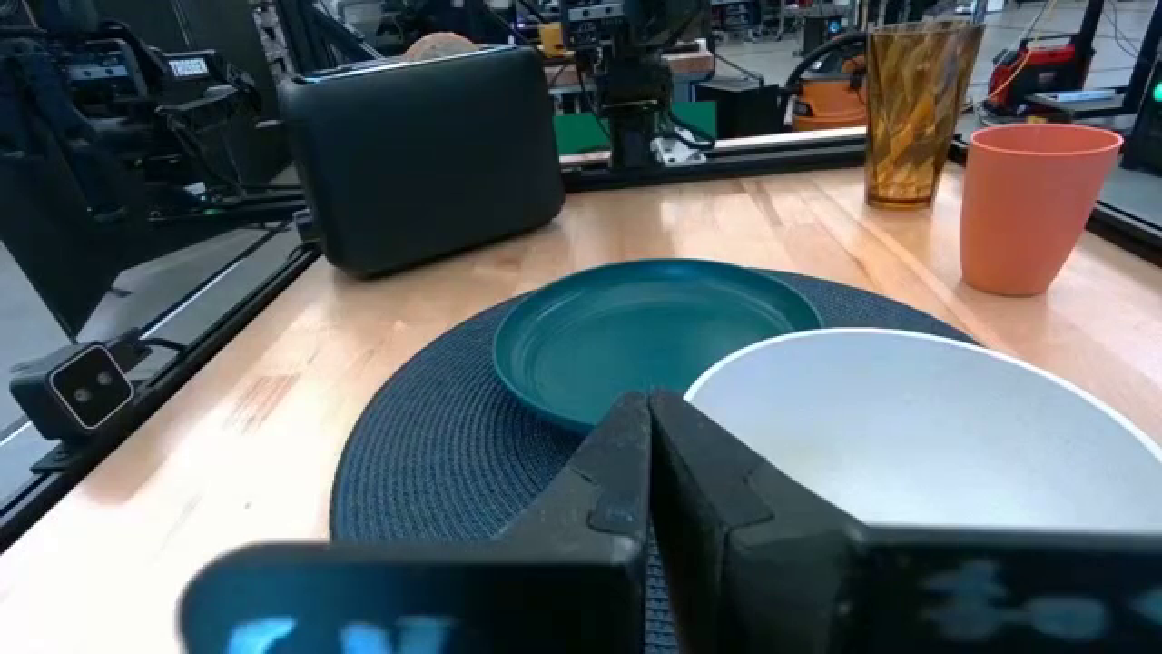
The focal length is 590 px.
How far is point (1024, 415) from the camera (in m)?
0.23
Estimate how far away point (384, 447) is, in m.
0.34
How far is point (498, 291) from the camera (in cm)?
51.1
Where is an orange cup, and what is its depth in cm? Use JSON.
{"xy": [1039, 164], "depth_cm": 35.5}
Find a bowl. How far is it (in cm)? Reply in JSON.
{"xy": [937, 436], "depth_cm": 24.7}
